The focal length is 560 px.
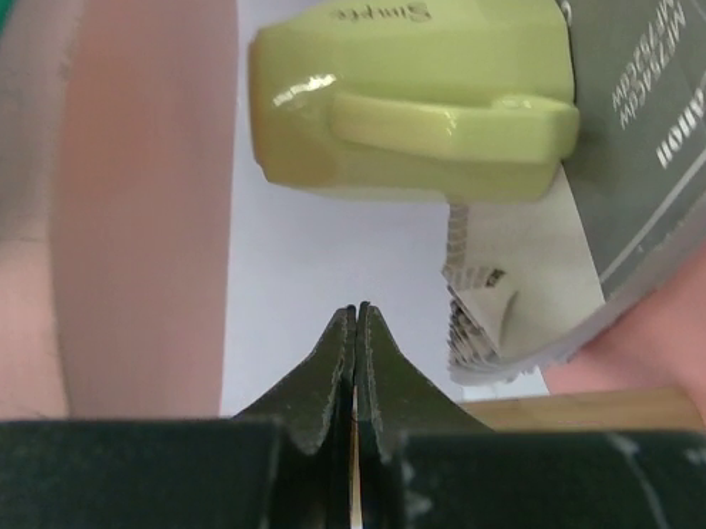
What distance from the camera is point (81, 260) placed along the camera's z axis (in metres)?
0.116

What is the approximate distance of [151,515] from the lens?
3.1 cm

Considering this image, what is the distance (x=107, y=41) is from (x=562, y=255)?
0.518 feet

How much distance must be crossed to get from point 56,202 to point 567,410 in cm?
13.5

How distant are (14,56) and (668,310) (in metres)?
0.176

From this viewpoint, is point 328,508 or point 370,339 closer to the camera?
point 328,508

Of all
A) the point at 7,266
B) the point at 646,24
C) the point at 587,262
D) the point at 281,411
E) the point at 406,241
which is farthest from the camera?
the point at 406,241

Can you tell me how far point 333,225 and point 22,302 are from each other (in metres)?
0.430

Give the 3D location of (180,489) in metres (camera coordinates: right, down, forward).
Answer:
(-0.010, 0.013, 0.032)

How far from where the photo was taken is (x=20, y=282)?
0.103 metres

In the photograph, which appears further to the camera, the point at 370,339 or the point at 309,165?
the point at 309,165

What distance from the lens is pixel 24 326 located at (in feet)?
0.342

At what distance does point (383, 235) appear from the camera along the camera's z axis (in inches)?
20.79

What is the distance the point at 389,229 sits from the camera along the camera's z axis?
20.77 inches

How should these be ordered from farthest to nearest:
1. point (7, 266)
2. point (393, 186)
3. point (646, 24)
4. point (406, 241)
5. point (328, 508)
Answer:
point (406, 241)
point (393, 186)
point (646, 24)
point (7, 266)
point (328, 508)

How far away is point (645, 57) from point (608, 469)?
0.479ft

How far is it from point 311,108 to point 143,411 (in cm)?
10.8

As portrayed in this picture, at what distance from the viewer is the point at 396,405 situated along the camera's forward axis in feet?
0.265

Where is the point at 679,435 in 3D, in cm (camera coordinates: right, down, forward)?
(2.0, 1.0, 3.3)

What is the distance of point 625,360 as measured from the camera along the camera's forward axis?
18.5 cm

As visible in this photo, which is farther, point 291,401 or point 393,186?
point 393,186

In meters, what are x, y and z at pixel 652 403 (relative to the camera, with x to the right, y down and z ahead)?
(0.084, 0.039, 0.155)

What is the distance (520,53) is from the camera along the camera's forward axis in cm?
18.6
